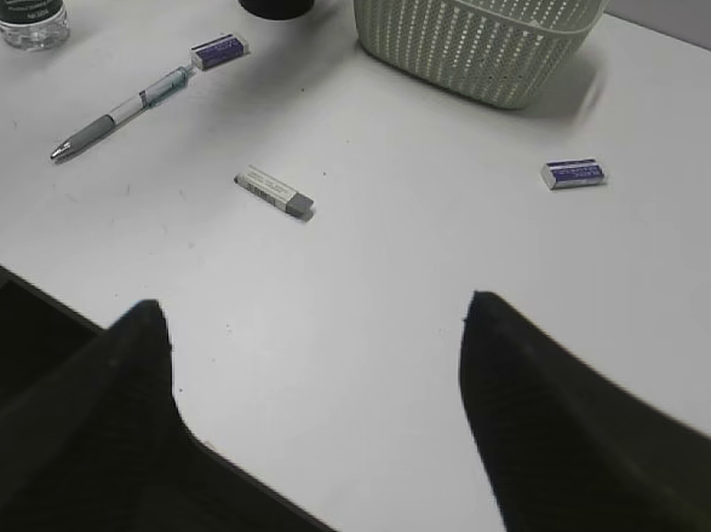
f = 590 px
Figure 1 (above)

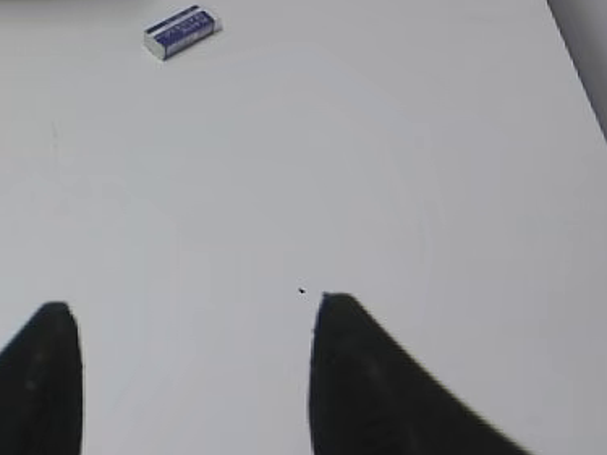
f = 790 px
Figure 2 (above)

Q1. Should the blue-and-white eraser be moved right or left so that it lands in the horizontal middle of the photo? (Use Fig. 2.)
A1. Right.

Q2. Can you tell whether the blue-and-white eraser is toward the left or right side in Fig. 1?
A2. Right.

